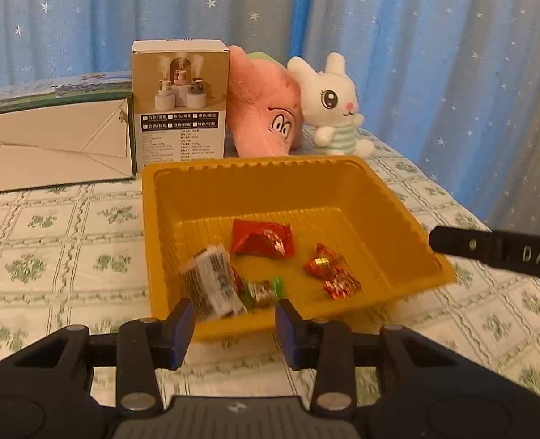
Query: I'm trying to figure out how much farther back the upright humidifier box @ (180, 103) is than the desk @ (21, 264). Any idea?
Result: Roughly 14.6 cm.
Query: Estimate the true distance between the white rabbit plush @ (334, 103) and the desk @ (21, 264).
Result: Roughly 47.1 cm.
Query: Tell me the distance between the red foil packet @ (263, 236) and the green-tipped candy @ (265, 288).
Result: Roughly 5.7 cm.
Query: Of pixel (2, 270) and the white carton @ (44, 151), which sits deeper in the scene?
Result: The white carton @ (44, 151).
Query: How far from the camera would you say the orange plastic tray @ (393, 210) is?
Result: Roughly 35.9 cm.
Query: depth of the white rabbit plush @ (334, 103)
Result: Roughly 48.0 cm.
Query: Depth reading at the green-tipped candy @ (265, 288)?
Result: Roughly 30.0 cm.
Query: how far away is pixel (376, 207) from the camera in this shot
Result: Roughly 38.2 cm.
